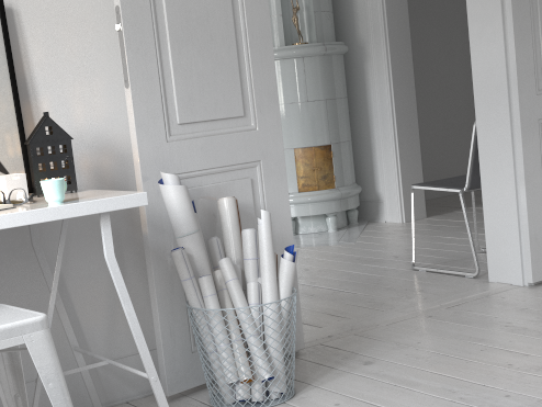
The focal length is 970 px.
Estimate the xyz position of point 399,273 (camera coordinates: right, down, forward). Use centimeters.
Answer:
(69, 38, 518)

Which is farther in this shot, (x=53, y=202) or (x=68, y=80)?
(x=68, y=80)

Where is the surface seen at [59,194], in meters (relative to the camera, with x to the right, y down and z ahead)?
(-0.56, -0.02, 2.60)

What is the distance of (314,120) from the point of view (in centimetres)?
684

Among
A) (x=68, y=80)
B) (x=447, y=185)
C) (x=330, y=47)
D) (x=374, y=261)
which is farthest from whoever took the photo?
(x=330, y=47)

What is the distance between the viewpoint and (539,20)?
175 inches

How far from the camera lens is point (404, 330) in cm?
397

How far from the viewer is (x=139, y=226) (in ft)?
11.2

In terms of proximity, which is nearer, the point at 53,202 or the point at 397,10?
the point at 53,202

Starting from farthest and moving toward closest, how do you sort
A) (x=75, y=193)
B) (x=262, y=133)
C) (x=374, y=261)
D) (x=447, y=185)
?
(x=374, y=261)
(x=447, y=185)
(x=262, y=133)
(x=75, y=193)

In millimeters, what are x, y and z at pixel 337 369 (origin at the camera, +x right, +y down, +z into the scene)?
(242, 603, 3529)

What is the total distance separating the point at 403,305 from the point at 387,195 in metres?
2.78

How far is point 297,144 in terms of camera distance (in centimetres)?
686

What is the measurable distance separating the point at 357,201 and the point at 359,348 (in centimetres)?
340

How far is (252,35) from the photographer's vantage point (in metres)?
3.58

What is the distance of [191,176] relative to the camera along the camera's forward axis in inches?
134

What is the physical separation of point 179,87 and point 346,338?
128 cm

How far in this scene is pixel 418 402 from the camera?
3.06m

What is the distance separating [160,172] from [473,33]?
201cm

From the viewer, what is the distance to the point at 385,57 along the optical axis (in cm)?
695

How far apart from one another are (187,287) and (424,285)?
194 centimetres

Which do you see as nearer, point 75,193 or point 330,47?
point 75,193

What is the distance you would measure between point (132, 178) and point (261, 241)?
1.69 feet
